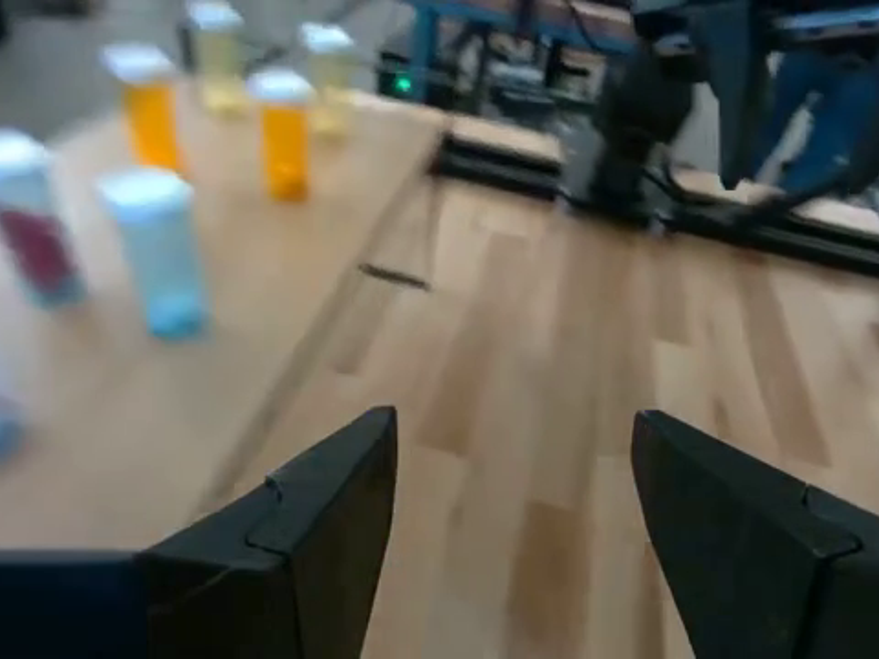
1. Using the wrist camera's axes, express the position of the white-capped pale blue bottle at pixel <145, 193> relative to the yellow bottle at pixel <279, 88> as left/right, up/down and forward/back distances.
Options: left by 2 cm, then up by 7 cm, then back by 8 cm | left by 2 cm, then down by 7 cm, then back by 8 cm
left by 2 cm, then down by 7 cm, then back by 8 cm
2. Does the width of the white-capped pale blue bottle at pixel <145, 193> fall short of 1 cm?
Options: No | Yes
No
